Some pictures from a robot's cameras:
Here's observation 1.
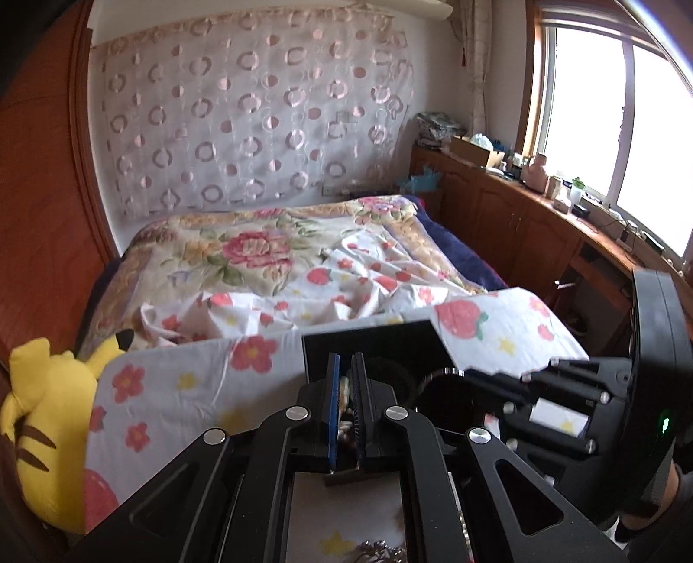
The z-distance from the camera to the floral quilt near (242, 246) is 959 mm.
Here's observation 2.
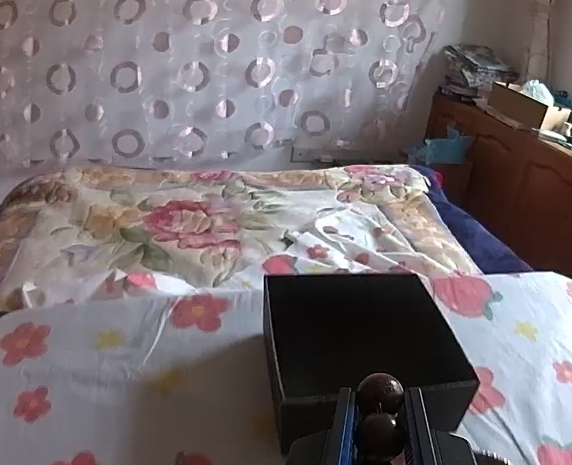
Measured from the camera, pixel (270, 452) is 249 mm away.
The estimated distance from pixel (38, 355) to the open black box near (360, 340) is 280 mm.
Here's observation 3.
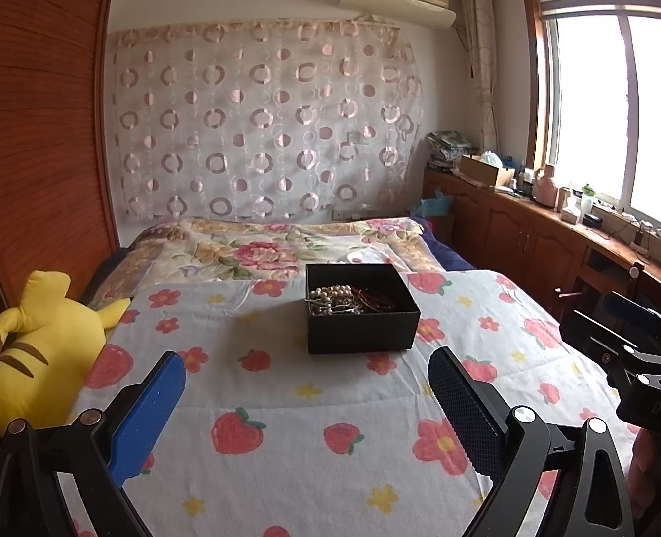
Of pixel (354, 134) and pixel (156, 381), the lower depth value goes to pixel (156, 381).
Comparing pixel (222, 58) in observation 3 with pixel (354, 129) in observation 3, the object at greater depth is pixel (354, 129) in observation 3.
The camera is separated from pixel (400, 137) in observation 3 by 2130 mm.
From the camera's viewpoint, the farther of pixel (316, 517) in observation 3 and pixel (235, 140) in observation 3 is pixel (235, 140) in observation 3.
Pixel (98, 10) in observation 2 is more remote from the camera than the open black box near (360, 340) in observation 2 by 1293 mm.
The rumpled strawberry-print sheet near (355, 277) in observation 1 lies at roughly 811 mm from the camera.
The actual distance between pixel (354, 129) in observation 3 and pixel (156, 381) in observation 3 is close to 2240 mm.
